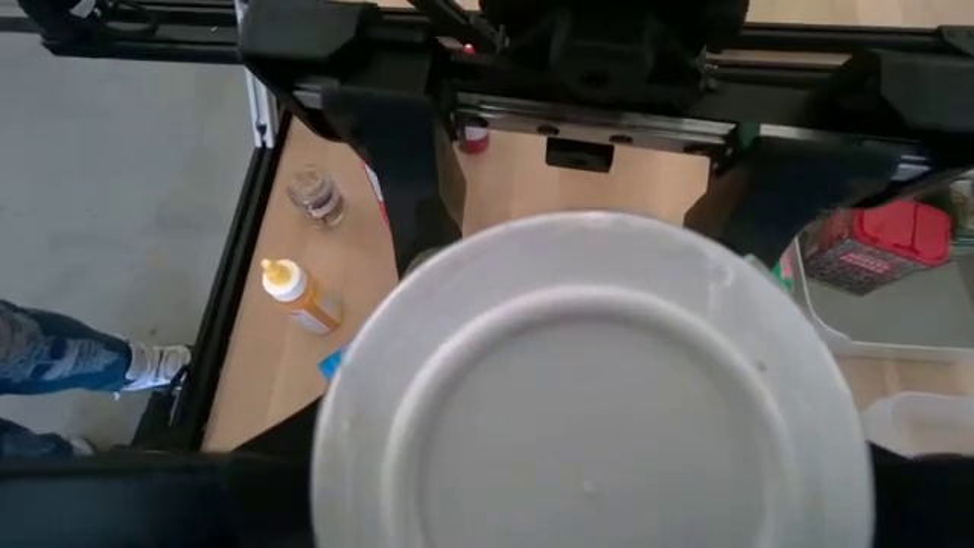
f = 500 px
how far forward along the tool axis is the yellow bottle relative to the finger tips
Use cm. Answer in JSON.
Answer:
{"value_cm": 24.3}
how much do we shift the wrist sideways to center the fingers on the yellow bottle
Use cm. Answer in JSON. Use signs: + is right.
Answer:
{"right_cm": -14.0}
